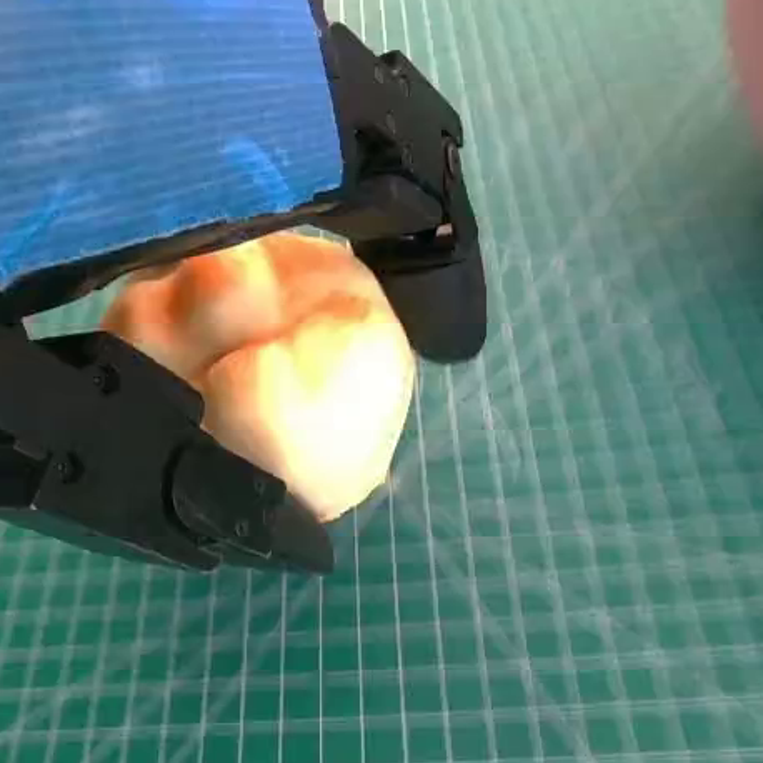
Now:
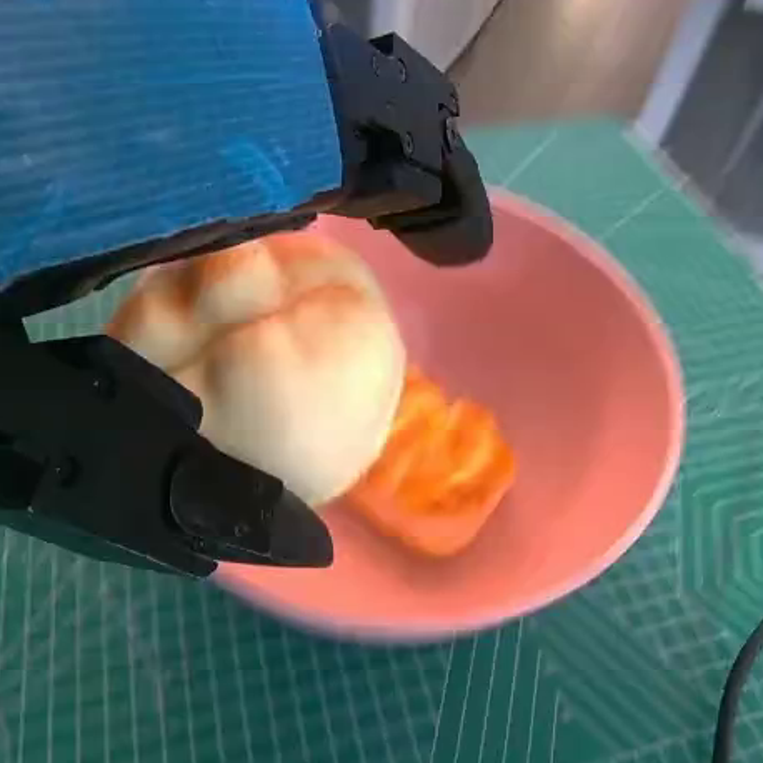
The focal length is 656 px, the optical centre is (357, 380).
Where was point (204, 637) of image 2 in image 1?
[759, 337]
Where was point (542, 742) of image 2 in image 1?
out of view
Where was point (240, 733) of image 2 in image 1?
out of view
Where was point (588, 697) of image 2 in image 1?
out of view
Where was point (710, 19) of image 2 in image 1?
out of view
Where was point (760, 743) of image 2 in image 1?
out of view
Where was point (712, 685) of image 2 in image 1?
out of view
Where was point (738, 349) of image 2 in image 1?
out of view
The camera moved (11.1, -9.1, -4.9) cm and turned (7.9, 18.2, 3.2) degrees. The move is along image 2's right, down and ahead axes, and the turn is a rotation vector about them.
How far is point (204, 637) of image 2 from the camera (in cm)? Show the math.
Match in image 1: (759, 337)
Lens distortion: small
Without the rotation = (759, 337) rotated by (-7.9, -18.2, -3.2) degrees = (511, 414)
Disparity in x = 511 - 204 = 307 px
Pixels from centre = 511 - 357 = 154 px
Depth = (focal length · move right - pixels from centre · move ahead) / disparity = (656 · 11.1 - 154 · (-4.9)) / 307 = (7281.6 - (-754.6)) / 307 = 8036.2 / 307 = 26.2 cm
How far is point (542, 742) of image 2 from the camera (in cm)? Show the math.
Match in image 1: out of view, so can't triangulate
Depth by eye ≈ 24.1 cm
